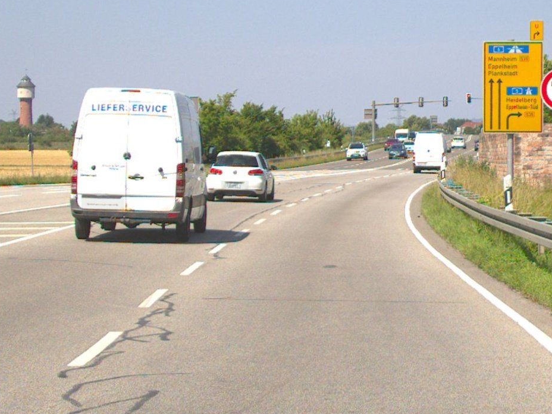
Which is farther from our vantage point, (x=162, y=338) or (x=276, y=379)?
(x=162, y=338)

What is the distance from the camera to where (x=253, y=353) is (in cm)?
1585

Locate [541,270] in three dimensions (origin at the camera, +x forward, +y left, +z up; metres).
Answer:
(27.39, -3.58, -0.85)

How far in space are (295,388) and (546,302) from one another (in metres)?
9.35

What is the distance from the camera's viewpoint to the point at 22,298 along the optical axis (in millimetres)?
21033

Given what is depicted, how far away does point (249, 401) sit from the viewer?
41.1ft

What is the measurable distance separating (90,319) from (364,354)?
150 inches

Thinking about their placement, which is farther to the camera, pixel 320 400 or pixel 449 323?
pixel 449 323

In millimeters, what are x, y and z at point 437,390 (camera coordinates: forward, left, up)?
(13303, -1055, -1190)

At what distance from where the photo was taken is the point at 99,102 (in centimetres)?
3410

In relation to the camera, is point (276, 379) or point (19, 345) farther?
point (19, 345)

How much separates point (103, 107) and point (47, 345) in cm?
1815

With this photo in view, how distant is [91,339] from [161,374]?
2.70 m

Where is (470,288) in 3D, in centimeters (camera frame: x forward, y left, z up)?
(2439, -233, -97)

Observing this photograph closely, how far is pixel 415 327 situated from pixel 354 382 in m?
4.74

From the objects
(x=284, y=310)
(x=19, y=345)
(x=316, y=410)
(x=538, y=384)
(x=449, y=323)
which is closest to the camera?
(x=316, y=410)

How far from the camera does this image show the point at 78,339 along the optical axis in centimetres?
1667

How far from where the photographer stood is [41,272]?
2607cm

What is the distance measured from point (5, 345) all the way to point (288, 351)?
2.23 meters

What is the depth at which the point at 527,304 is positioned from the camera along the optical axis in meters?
21.6

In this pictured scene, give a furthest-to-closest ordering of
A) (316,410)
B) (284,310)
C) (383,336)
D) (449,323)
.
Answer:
(284,310) → (449,323) → (383,336) → (316,410)

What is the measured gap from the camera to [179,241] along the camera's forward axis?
3471 centimetres

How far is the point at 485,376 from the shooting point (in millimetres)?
14077
